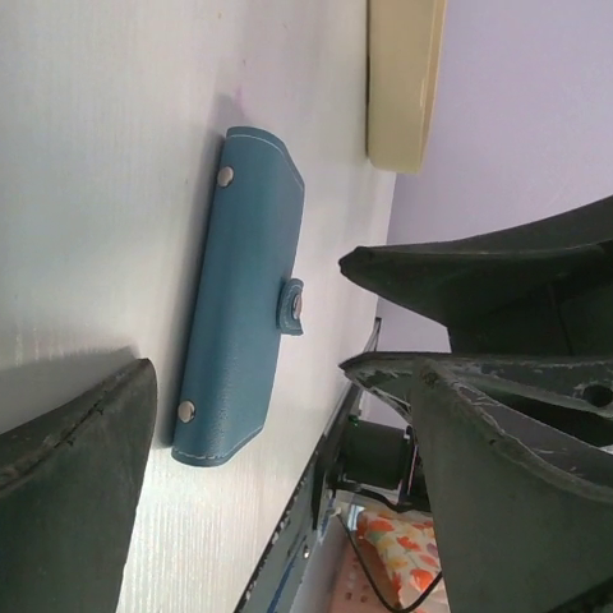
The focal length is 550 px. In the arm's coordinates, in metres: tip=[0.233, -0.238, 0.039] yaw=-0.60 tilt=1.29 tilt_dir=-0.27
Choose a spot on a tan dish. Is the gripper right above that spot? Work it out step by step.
Tan dish: pixel (395, 102)
Spot straight below the gripper: (158, 351)
Gap right in the picture ≈ 0.307 m
Gap up in the picture ≈ 0.009 m
Picture right, in the arm's axes = (cos(yaw), sin(yaw)) = (cos(-0.60), sin(-0.60)) = (0.825, -0.565)
Picture up, in the arm's axes = (-sin(yaw), cos(yaw)) = (0.565, 0.825)
Move = gap right * picture right + gap up * picture up = 0.307 * (0.825, -0.565) + 0.009 * (0.565, 0.825) = (0.258, -0.166) m
Goal = tip + move = (0.233, -0.238) + (0.258, -0.166) = (0.491, -0.404) m
Distance to move = sqrt(0.258^2 + (-0.166)^2) = 0.307 m
Lined up (within 0.02 m)? 0.307 >= 0.02, so no
